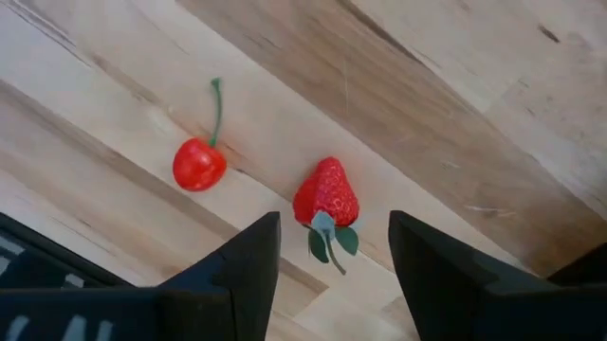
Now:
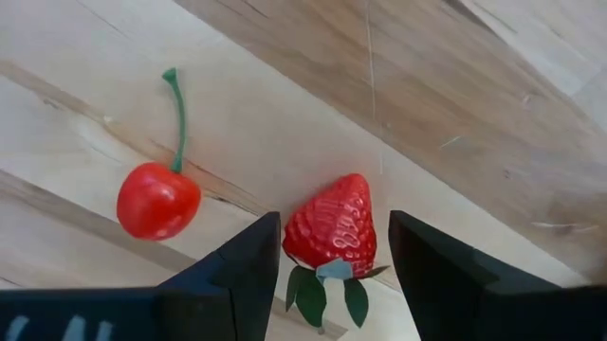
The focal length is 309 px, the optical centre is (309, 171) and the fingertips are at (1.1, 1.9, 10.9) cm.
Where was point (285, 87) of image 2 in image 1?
[289, 95]
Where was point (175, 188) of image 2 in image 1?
[211, 157]
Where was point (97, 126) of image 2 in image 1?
[163, 113]
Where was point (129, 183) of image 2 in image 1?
[181, 151]
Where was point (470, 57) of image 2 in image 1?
[412, 82]
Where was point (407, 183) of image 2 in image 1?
[372, 167]
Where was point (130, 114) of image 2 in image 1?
[186, 106]
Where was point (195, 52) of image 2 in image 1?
[232, 68]
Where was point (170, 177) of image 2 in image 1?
[207, 149]
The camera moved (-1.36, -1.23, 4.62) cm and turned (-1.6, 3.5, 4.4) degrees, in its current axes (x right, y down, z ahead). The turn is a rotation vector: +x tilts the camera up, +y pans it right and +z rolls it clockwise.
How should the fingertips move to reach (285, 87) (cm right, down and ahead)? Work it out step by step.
Same point in image 1: (289, 95)
Lens distortion: small
Corrected for the turn = (289, 95) rotated by (1.6, -3.5, -4.4) degrees = (264, 88)
Parallax in x = 264 - 285 = -21 px
Pixels from centre = 264 - 309 = -45 px
Depth = (focal length · move right - pixels from centre · move ahead) / parallax = (309 · (-1.36) - (-45) · 4.62) / (-21) = (-420.24 - (-207.9)) / (-21) = -212.34 / (-21) = 10.1 cm
Right of the camera = (x - centre x) · depth / focal length = (285 - 309) · 10.1 / 309 = -0.8 cm
Down from the camera = (y - centre y) · depth / focal length = (87 - 171) · 10.1 / 309 = -2.7 cm
From the fingertips = (right, down, depth) - fingertips = (-0.8, -2.7, 10.1) - (1.1, 1.9, 10.9) = (-1.9, -4.6, -0.8) cm
Would the fingertips close on that exact spot? no
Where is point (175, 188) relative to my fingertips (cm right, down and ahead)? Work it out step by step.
Same point in image 1: (211, 157)
Lens distortion: small
Corrected for the turn = (211, 157) rotated by (1.6, -3.5, -4.4) degrees = (189, 156)
Parallax in y = 156 - 188 = -32 px
Pixels from centre = 156 - 171 = -15 px
Depth = (focal length · move down - pixels from centre · move ahead) / parallax = (309 · (-1.23) - (-15) · 4.62) / (-32) = (-380.07 - (-69.3)) / (-32) = -310.77 / (-32) = 9.7 cm
Right of the camera = (x - centre x) · depth / focal length = (175 - 309) · 9.7 / 309 = -4.2 cm
Down from the camera = (y - centre y) · depth / focal length = (188 - 171) · 9.7 / 309 = 0.5 cm
From the fingertips = (right, down, depth) - fingertips = (-4.2, 0.5, 9.7) - (1.1, 1.9, 10.9) = (-5.3, -1.4, -1.2) cm
Would the fingertips close on that exact spot? no
